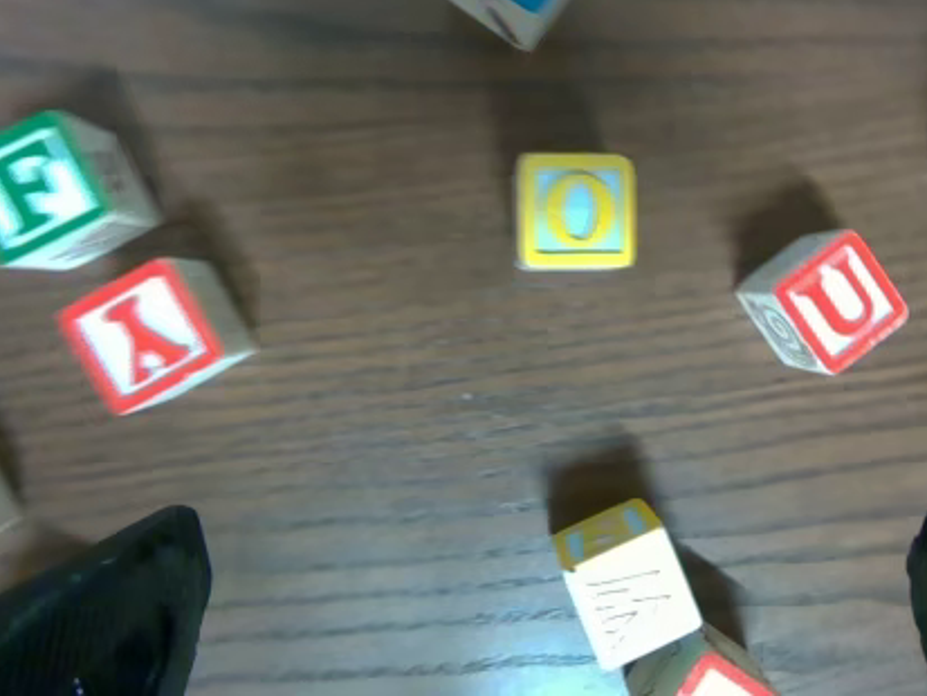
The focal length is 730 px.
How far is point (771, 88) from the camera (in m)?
0.230
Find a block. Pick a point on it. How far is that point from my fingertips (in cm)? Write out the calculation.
Where the fingertips would meet: at (546, 550), depth: about 9.5 cm
Block: at (155, 333), depth: about 18.0 cm
Forward = object depth - fingertip depth = 18.0 - 9.5 = 8.5 cm
Right of the fingertips: about -9.8 cm
Down from the fingertips: about -2.4 cm
Straight-line distance = sqrt(forward^2 + right^2 + down^2) = sqrt(8.5^2 + (-9.8)^2 + (-2.4)^2) = 13.2 cm
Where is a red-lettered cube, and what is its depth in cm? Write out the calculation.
Location: (820, 295)
Edge pixels: (770, 341), (877, 263)
Apparent span = sqrt((877 - 770)^2 + (341 - 263)^2) = 132 px
True span: about 3.7 cm
Depth = focal length * true span / apparent span = 730 * 3.7 / 132 = 20.5 cm
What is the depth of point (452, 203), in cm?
21.9
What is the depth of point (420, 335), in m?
0.217
